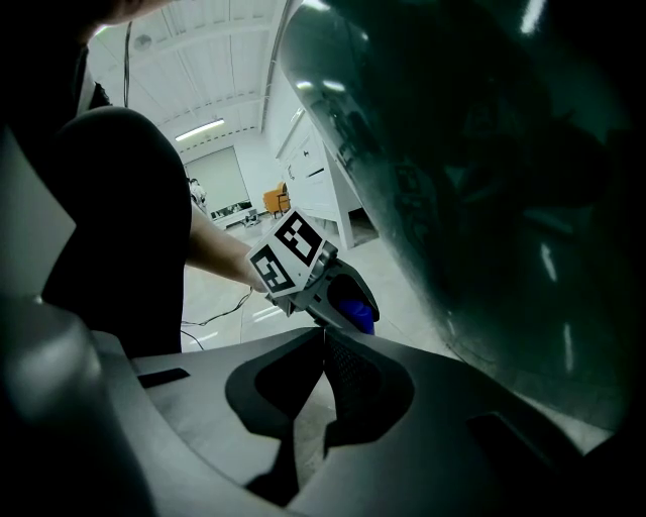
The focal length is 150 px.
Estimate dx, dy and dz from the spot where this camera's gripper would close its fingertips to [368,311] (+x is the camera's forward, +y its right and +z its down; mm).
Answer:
(94, 70, 24)

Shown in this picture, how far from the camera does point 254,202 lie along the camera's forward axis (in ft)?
16.26

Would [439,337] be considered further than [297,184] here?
No

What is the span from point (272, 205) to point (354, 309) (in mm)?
2918

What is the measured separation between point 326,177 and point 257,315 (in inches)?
27.87

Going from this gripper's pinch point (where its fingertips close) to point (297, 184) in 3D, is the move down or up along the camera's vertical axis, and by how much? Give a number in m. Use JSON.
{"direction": "up", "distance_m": 0.607}

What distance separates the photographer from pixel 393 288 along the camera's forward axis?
0.49 metres

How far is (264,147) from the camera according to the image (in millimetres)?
4383

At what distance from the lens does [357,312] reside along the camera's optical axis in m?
0.20

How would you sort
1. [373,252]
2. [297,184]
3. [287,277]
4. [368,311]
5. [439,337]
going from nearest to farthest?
[287,277] < [368,311] < [439,337] < [373,252] < [297,184]

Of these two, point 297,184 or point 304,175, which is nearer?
point 304,175

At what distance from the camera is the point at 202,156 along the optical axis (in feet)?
12.41

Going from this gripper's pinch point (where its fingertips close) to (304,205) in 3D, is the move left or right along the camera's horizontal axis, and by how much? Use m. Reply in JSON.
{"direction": "left", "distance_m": 0.145}

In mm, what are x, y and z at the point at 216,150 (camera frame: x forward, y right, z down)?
(3906, -3582, -3517)

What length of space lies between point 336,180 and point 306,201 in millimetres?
459

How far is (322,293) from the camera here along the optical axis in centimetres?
20.6

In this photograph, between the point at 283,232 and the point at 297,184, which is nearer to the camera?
the point at 283,232

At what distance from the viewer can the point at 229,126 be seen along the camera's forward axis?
11.003 ft

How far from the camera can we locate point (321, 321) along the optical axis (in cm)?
19.1

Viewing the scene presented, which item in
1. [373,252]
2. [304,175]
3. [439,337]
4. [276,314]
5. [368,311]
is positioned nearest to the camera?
[368,311]

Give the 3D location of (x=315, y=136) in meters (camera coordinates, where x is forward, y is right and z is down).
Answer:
(0.606, -0.038, -0.554)

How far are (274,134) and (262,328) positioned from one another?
4222 millimetres

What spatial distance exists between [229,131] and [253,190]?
2.15 meters

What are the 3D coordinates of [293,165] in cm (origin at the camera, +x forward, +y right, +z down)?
(102.3, -22.4, -67.1)

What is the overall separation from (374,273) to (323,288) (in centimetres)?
43.3

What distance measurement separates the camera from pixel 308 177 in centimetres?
87.9

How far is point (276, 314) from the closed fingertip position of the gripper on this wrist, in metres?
0.53
